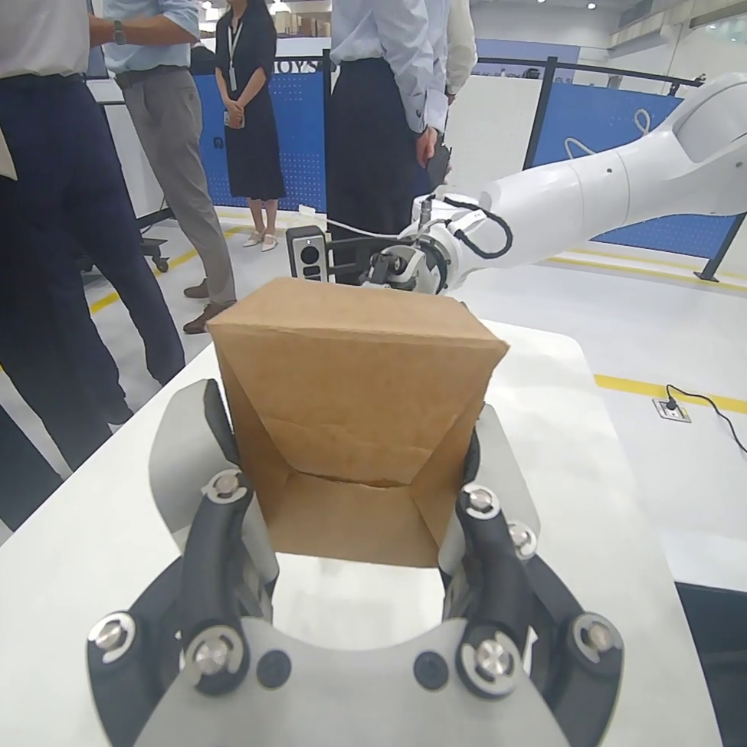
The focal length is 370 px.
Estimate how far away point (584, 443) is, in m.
0.46
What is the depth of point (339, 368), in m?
0.09
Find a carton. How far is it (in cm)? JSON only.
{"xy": [348, 370], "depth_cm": 9.2}
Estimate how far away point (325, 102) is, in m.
2.48
